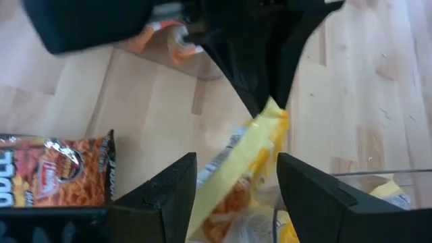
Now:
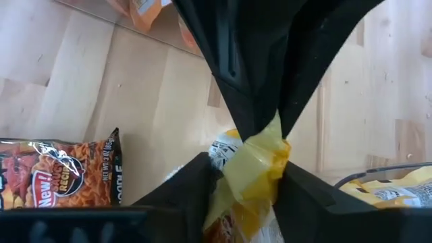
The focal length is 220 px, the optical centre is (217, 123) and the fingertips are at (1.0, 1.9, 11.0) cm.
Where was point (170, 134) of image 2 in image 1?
[158, 137]
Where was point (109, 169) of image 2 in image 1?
[104, 162]
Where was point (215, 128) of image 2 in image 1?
[198, 132]
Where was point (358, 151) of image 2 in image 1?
[324, 154]
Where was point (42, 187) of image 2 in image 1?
[47, 174]
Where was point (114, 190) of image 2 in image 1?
[107, 182]
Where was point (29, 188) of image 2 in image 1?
[35, 175]
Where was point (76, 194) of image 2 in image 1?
[76, 181]
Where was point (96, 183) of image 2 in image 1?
[93, 173]
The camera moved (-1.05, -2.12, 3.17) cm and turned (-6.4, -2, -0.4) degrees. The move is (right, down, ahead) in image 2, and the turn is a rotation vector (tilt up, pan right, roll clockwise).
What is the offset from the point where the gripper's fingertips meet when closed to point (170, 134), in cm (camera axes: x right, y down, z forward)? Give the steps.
Match in image 1: (158, 137)
Lens distortion: small
With the camera's turn undone = (158, 137) rotated by (6.4, 2, 0.4) degrees = (166, 112)
Parallax in y = 112 - 134 = -22 px
Pixels from centre = 112 - 123 = -11 px
Depth = (focal length · move down - pixels from centre · move ahead) / parallax = (220 · (-2.12) - (-11) · 3.17) / (-22) = (-466.4 - (-34.87)) / (-22) = -431.53 / (-22) = 19.6 cm
Right of the camera = (x - centre x) · depth / focal length = (170 - 217) · 19.6 / 220 = -4.2 cm
Down from the camera = (y - centre y) · depth / focal length = (134 - 123) · 19.6 / 220 = 1.0 cm
From the fingertips = (right, down, depth) - fingertips = (-4.2, 1.0, 19.6) - (1.0, 1.9, 11.0) = (-5.2, -0.9, 8.6) cm
Is that point where the fingertips would close? no
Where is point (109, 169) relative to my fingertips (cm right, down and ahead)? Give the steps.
Match in image 1: (104, 162)
Lens distortion: small
With the camera's turn undone = (104, 162) rotated by (6.4, 2, 0.4) degrees = (115, 136)
Parallax in y = 136 - 169 = -33 px
Pixels from centre = 136 - 123 = 13 px
Depth = (focal length · move down - pixels from centre · move ahead) / parallax = (220 · (-2.12) - 13 · 3.17) / (-33) = (-466.4 - 41.21) / (-33) = -507.61 / (-33) = 15.4 cm
Right of the camera = (x - centre x) · depth / focal length = (109 - 217) · 15.4 / 220 = -7.6 cm
Down from the camera = (y - centre y) · depth / focal length = (169 - 123) · 15.4 / 220 = 3.2 cm
From the fingertips = (right, down, depth) - fingertips = (-7.6, 3.2, 15.4) - (1.0, 1.9, 11.0) = (-8.6, 1.3, 4.4) cm
Is that point where the fingertips would close? no
